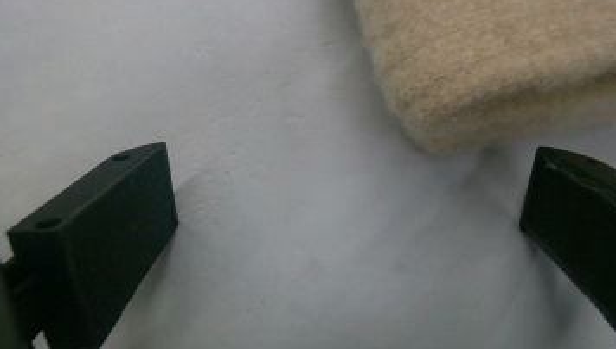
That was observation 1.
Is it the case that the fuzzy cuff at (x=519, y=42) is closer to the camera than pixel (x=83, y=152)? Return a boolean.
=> true
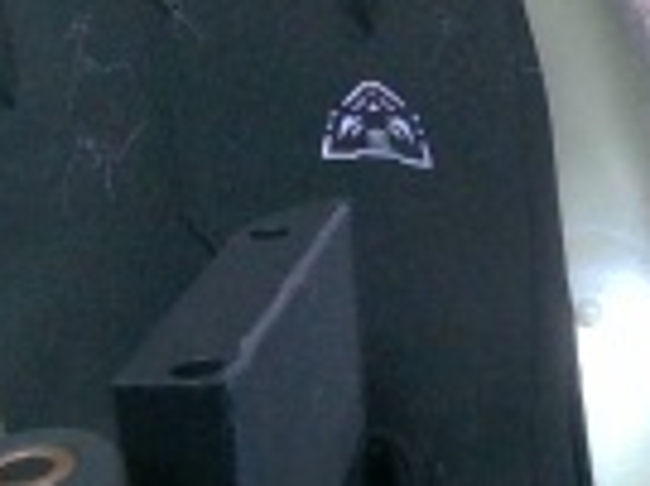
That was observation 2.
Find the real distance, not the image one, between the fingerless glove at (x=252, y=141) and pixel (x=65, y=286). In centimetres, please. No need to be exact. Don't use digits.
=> three centimetres
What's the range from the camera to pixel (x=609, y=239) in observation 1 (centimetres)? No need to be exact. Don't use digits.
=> six centimetres
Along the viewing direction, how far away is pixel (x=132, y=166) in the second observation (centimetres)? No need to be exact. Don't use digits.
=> fourteen centimetres
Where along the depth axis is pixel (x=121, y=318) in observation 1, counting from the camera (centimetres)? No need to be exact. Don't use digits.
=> nine centimetres
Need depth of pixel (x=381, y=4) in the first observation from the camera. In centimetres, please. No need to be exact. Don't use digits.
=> nine centimetres
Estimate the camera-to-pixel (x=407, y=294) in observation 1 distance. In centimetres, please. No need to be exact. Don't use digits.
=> nine centimetres
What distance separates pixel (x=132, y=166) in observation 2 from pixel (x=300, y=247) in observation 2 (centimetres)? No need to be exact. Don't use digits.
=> five centimetres
